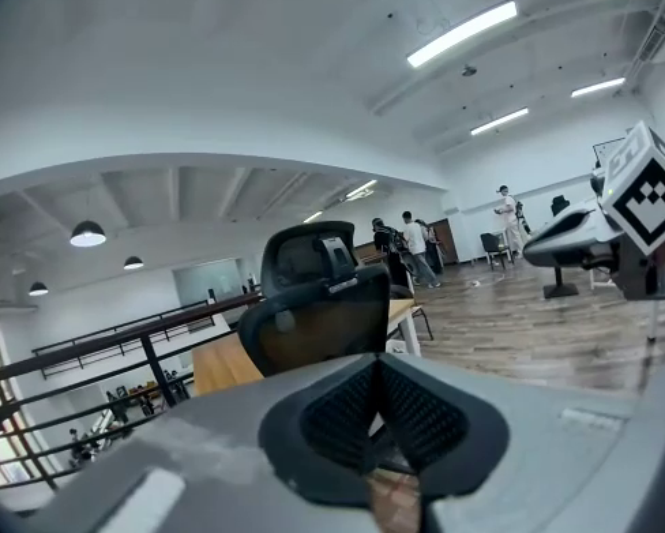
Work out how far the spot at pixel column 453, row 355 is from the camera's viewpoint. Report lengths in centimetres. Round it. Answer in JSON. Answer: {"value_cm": 156}
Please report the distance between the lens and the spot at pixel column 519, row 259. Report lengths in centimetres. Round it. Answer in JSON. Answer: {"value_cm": 326}
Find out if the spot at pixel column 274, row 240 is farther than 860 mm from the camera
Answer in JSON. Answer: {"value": false}
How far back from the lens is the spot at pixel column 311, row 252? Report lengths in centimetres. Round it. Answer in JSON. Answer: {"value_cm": 58}
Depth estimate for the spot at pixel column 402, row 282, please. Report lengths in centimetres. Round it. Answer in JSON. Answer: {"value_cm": 330}
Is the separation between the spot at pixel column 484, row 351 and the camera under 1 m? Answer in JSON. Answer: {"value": false}
